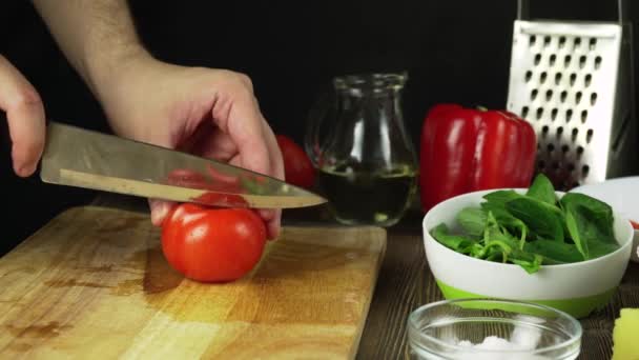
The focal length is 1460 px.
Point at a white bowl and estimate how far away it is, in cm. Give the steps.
Pixel: (513, 278)
Edges: (427, 253), (618, 284)
Size in pixels = √((618 − 427)² + (284 − 253)²) = 193 px
Physical size ≈ 12.5 cm
Depth = focal length × physical size / size in pixels = 1460 × 12.5 / 193 = 94.6 cm
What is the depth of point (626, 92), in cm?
122.7
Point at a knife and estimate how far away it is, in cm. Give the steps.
Pixel: (158, 172)
Edges: (44, 151), (326, 201)
Size in pixels = √((326 − 44)² + (201 − 151)²) = 286 px
Physical size ≈ 20.3 cm
Depth = focal length × physical size / size in pixels = 1460 × 20.3 / 286 = 103.6 cm
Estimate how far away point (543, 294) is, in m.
0.937
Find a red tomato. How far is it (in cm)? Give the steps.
Pixel: (212, 242)
Edges: (162, 239), (264, 244)
Size in pixels = √((264 − 162)² + (244 − 239)²) = 102 px
Physical size ≈ 7.1 cm
Depth = focal length × physical size / size in pixels = 1460 × 7.1 / 102 = 101.6 cm
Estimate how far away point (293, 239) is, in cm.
111.5
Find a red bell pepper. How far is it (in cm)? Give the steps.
Pixel: (473, 152)
Edges: (419, 161), (536, 141)
Size in pixels = √((536 − 419)² + (161 − 141)²) = 119 px
Physical size ≈ 9.7 cm
Depth = focal length × physical size / size in pixels = 1460 × 9.7 / 119 = 119.0 cm
